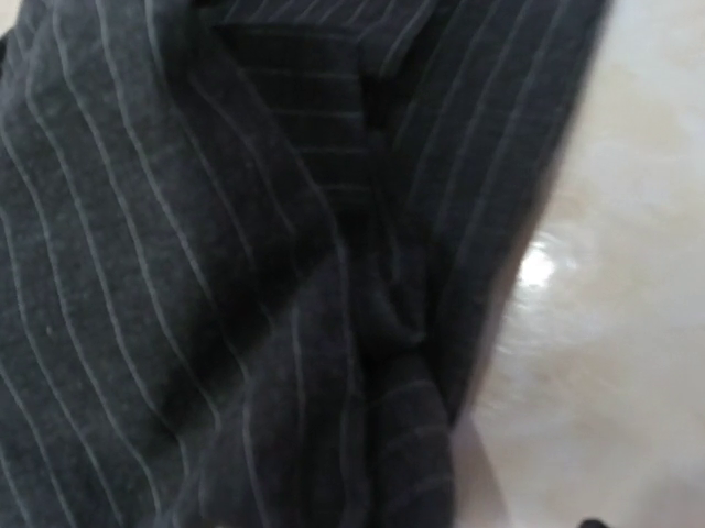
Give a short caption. Crumpled dark pinstriped fabric on a glossy cream surface
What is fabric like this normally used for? Fabric like this is normally used for clothing.
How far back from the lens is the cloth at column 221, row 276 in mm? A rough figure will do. 122
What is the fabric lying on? The fabric is lying on a shiny, pale surface.
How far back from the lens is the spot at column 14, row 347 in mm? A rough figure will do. 125
